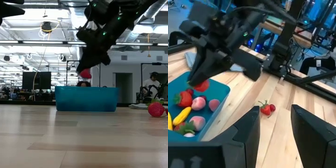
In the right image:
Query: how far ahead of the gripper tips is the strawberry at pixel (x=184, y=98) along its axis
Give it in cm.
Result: It's 23.5 centimeters.
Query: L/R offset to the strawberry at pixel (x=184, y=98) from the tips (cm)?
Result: About 19.8 centimeters left, I think.
